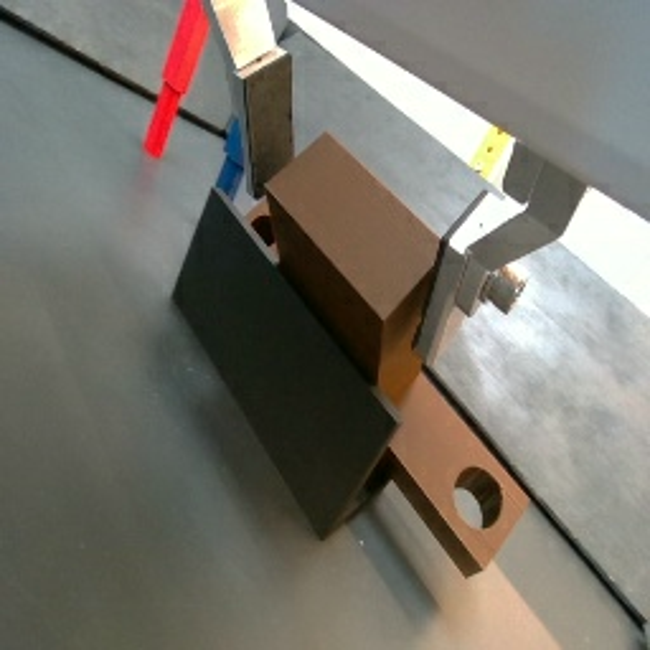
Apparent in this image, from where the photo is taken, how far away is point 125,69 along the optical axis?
0.397 m

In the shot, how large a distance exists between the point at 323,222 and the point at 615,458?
32.6cm

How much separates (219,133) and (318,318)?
41.7 cm

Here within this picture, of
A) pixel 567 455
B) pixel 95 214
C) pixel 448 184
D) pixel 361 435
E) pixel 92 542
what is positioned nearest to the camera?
pixel 92 542

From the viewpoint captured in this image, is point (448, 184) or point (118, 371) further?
point (448, 184)

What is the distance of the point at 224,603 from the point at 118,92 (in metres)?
0.386

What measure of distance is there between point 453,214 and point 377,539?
33.8 cm

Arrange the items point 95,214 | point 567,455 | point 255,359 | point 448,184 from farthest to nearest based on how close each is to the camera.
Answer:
point 448,184
point 567,455
point 95,214
point 255,359

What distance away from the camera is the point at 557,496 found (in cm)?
31.3

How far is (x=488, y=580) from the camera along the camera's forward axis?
205mm

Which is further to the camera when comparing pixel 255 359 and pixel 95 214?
pixel 95 214

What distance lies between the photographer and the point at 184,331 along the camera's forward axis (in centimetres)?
19.0

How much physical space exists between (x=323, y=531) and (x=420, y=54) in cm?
12.9

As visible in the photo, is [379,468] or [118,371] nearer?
[118,371]

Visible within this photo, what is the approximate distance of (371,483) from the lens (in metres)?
0.185

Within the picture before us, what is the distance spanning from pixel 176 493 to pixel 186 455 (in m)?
0.014

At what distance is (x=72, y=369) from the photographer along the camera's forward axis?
0.448 ft

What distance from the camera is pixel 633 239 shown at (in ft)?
1.775

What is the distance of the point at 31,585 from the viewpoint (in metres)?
0.090

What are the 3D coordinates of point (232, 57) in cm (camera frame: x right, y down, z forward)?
(-2.8, -6.7, 13.0)

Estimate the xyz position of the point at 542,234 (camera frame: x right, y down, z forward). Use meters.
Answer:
(0.050, -0.015, 0.087)

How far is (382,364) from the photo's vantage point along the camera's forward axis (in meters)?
0.142

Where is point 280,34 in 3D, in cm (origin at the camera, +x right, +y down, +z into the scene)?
(-5.7, -34.0, 60.9)
